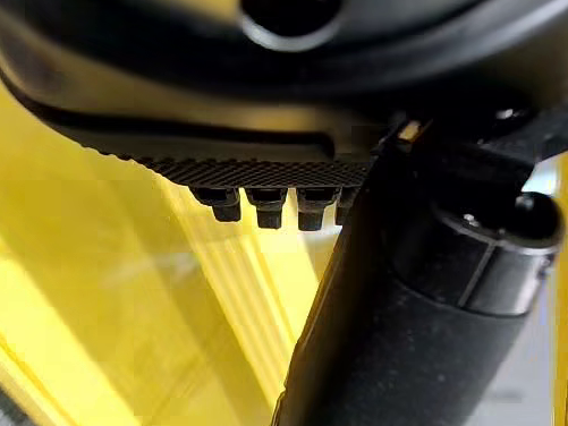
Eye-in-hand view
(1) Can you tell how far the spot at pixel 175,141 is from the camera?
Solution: about 6.4 cm
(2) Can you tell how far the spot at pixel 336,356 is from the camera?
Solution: about 5.9 cm
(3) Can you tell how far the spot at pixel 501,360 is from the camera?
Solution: about 5.3 cm
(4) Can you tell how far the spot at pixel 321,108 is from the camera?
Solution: about 5.3 cm
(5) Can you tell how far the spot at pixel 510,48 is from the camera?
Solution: about 4.5 cm
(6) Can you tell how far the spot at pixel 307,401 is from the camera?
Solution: about 6.3 cm
